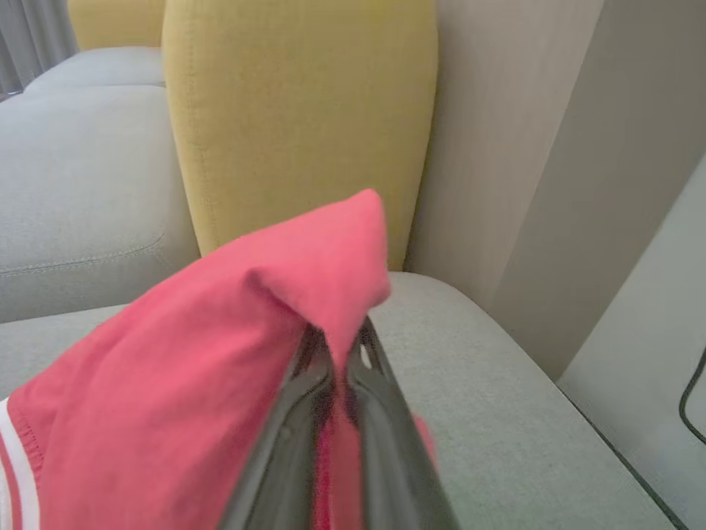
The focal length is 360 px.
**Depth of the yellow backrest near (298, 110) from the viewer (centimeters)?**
~38.8 centimetres

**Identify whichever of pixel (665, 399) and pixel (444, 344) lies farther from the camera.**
pixel (665, 399)

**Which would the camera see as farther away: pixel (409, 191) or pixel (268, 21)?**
pixel (409, 191)

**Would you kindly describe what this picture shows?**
A gripper is pinching a pinkish-red piece of fabric with white stripes at one edge, in front of a light grey sofa with yellow upright cushions beside a beige wall.

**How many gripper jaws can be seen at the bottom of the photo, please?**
There are two gripper jaws.

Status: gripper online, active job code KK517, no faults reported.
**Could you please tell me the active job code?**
The active job code is KK517.

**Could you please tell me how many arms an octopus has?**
An octopus has eight arms.

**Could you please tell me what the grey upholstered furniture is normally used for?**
Sitting or lounging on

